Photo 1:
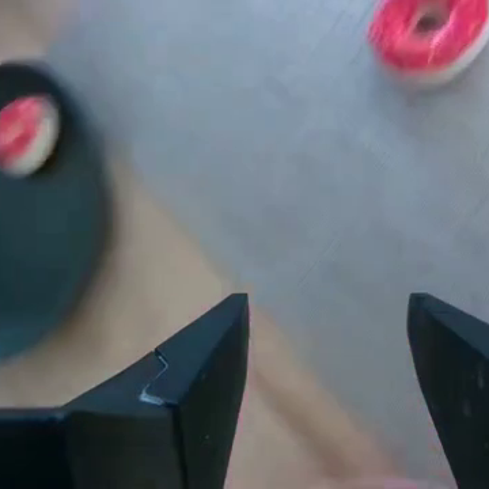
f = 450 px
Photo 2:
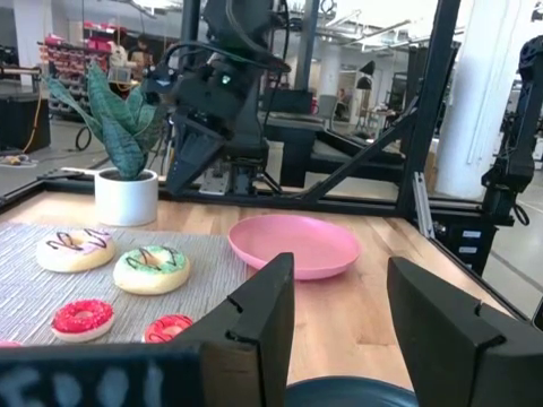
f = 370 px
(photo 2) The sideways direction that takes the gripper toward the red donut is left.
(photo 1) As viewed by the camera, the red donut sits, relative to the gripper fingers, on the right.
